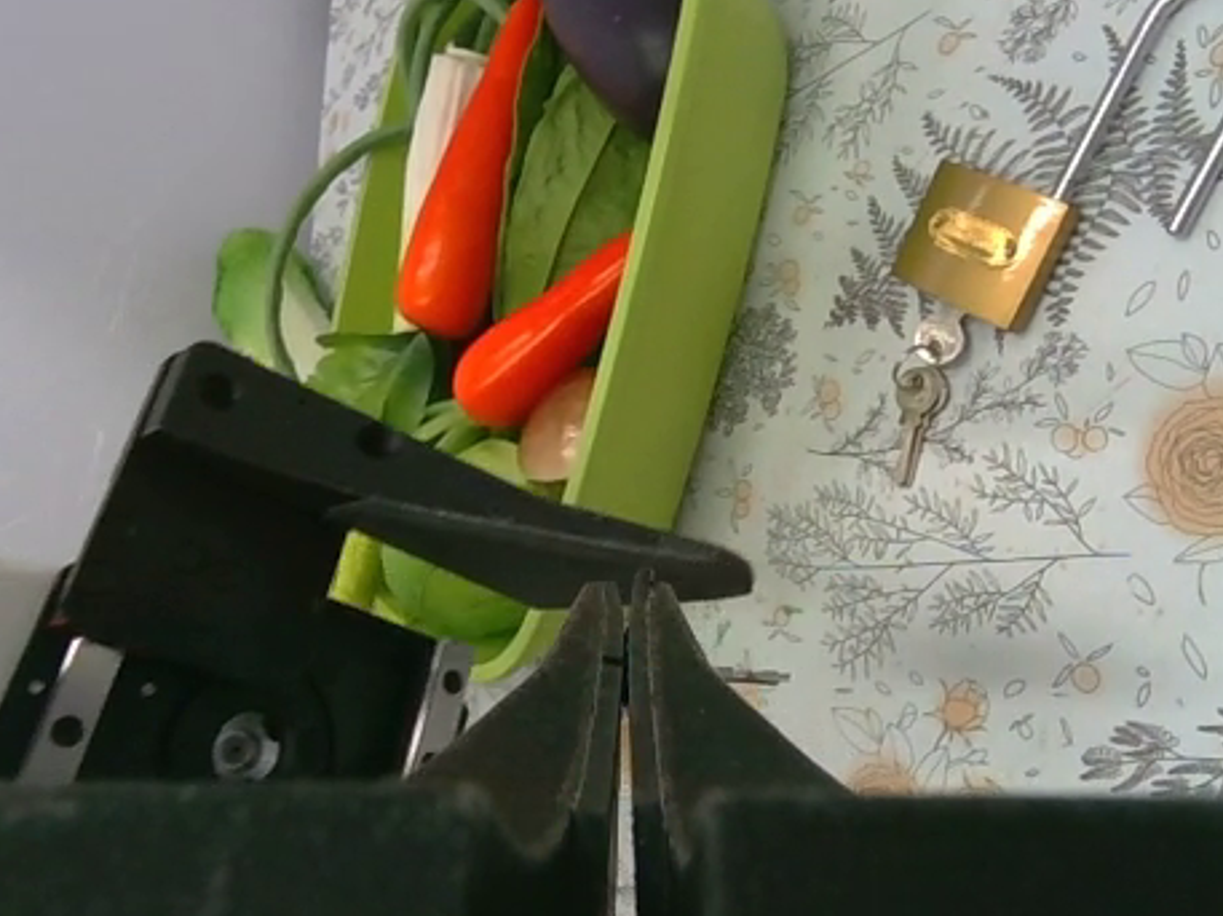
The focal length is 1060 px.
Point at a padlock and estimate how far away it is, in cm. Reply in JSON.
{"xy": [980, 250], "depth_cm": 35.7}
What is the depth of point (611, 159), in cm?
48.7
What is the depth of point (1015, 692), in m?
0.349
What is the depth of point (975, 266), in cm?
35.9
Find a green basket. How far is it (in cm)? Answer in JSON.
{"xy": [713, 145], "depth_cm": 41.3}
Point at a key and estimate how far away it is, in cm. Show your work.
Position in the image: (921, 387)
Endpoints: (920, 352), (920, 462)
Size in pixels = 462 − 352 = 110 px
Actual size ≈ 4.1 cm
Depth = focal length × actual size / size in pixels = 1060 × 4.1 / 110 = 39.5 cm
